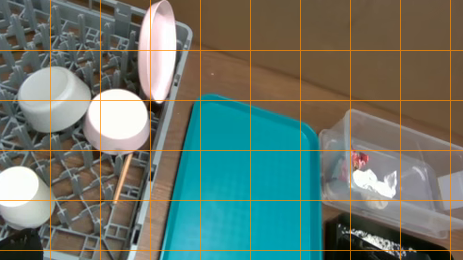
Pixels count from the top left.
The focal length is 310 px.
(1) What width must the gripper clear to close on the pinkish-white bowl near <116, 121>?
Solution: 4.1 in, roughly.
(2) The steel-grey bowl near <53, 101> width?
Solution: Roughly 4.2 in.
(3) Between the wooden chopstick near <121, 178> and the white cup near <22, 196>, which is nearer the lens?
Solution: Pretty sure it's the white cup.
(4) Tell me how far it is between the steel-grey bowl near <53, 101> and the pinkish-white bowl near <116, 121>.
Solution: My estimate is 3.9 in.
